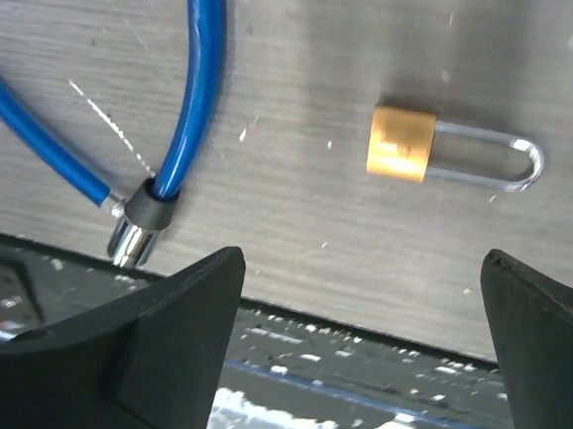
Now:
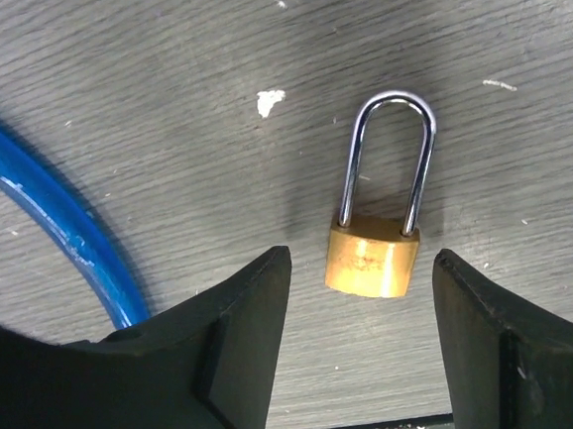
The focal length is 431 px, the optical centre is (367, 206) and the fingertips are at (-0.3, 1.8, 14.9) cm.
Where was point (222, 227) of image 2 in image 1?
[315, 67]
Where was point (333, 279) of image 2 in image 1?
[370, 156]
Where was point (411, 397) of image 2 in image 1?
[367, 303]
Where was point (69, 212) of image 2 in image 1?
[212, 1]
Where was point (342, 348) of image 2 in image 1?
[339, 226]
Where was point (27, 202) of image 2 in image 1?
out of view
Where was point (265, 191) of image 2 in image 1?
[368, 54]
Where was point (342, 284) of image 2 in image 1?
[375, 164]
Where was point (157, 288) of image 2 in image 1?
[226, 101]
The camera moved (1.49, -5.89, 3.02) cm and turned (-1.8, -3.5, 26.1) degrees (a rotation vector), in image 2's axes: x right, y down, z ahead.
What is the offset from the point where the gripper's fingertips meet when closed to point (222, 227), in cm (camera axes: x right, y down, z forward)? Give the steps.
In image 1: (315, 67)
Lens distortion: small
Without the rotation = (315, 67) rotated by (1.8, 3.5, -26.1) degrees = (282, 85)
Parallax in y = 85 - 227 = -142 px
Pixels from centre = 85 - 206 = -121 px
Depth = (focal length * move down - pixels from centre * move ahead) / parallax = (431 * (-5.89) - (-121) * 3.02) / (-142) = (-2538.59 - (-365.42)) / (-142) = -2173.17 / (-142) = 15.3 cm
Right of the camera = (x - centre x) * depth / focal length = (222 - 367) * 15.3 / 431 = -5.1 cm
Down from the camera = (y - centre y) * depth / focal length = (227 - 206) * 15.3 / 431 = 0.7 cm
From the fingertips = (right, down, depth) - fingertips = (-5.1, 0.7, 15.3) - (-0.3, 1.8, 14.9) = (-4.8, -1.1, 0.4) cm
Would the fingertips close on that exact spot? maybe
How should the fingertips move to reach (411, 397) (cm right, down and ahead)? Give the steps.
In image 1: (367, 303)
Lens distortion: small
Without the rotation = (367, 303) rotated by (1.8, 3.5, -26.1) degrees = (432, 274)
Parallax in y = 274 - 397 = -123 px
Pixels from centre = 274 - 206 = 68 px
Depth = (focal length * move down - pixels from centre * move ahead) / parallax = (431 * (-5.89) - 68 * 3.02) / (-123) = (-2538.59 - 205.36) / (-123) = -2743.95 / (-123) = 22.3 cm
Right of the camera = (x - centre x) * depth / focal length = (411 - 367) * 22.3 / 431 = 2.3 cm
Down from the camera = (y - centre y) * depth / focal length = (397 - 206) * 22.3 / 431 = 9.9 cm
From the fingertips = (right, down, depth) - fingertips = (2.3, 9.9, 22.3) - (-0.3, 1.8, 14.9) = (2.6, 8.1, 7.4) cm
Would the fingertips close on that exact spot? no
